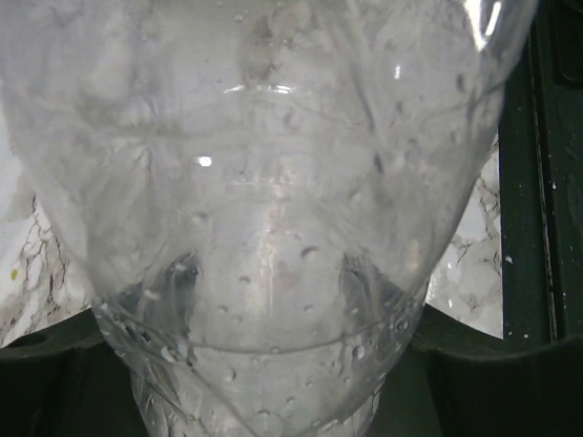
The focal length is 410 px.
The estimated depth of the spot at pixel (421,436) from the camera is 7cm.
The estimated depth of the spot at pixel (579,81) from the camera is 33cm.
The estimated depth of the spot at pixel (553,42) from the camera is 35cm.
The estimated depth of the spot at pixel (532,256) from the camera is 29cm.
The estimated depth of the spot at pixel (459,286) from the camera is 27cm.
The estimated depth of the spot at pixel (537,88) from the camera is 34cm.
